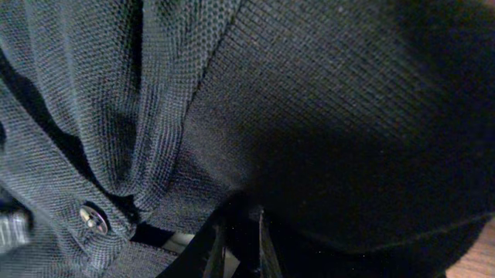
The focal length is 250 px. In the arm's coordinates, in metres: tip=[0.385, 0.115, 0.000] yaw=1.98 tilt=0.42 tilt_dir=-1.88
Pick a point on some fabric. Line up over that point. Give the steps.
Fabric: at (310, 103)
Spot straight below the gripper: (244, 229)
Error right in the picture: about 0.023 m
Error up in the picture: about 0.048 m
Picture right, in the arm's axes = (cos(yaw), sin(yaw)) = (cos(1.98), sin(1.98)) = (-0.398, 0.917)
Picture up, in the arm's axes = (-sin(yaw), cos(yaw)) = (-0.917, -0.398)
Move = error right * picture right + error up * picture up = 0.023 * (-0.398, 0.917) + 0.048 * (-0.917, -0.398) = (-0.053, 0.002) m
Target = tip + move = (0.385, 0.115) + (-0.053, 0.002) = (0.332, 0.117) m
Distance to move = sqrt((-0.053)^2 + 0.002^2) = 0.053 m
Lined up to begin with (within 0.02 m)? 0.053 >= 0.02, so no
